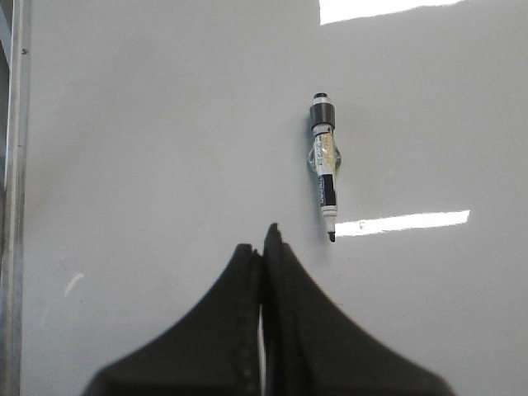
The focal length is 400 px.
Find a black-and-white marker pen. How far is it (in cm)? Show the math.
Position in the image: (324, 166)
Opposite edges: (325, 93), (325, 224)
Span in the image = 224 - 93 = 131 px
True span ≈ 12.0 cm
Depth = focal length × true span / span in the image = 400 × 12.0 / 131 = 36.6 cm
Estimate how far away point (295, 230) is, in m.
0.37
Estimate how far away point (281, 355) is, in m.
0.07
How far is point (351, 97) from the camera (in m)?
0.39
